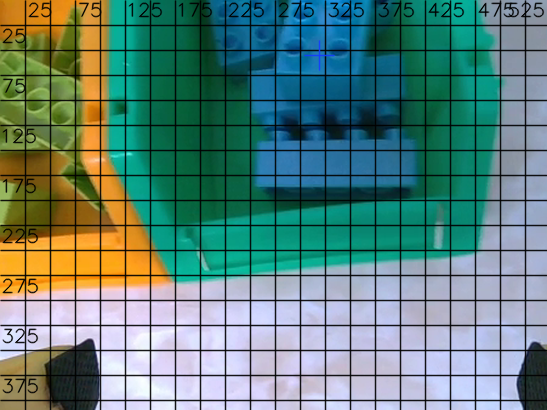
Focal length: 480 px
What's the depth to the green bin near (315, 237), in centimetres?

17.7

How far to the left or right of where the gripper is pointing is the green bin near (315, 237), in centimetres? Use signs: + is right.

+0.4

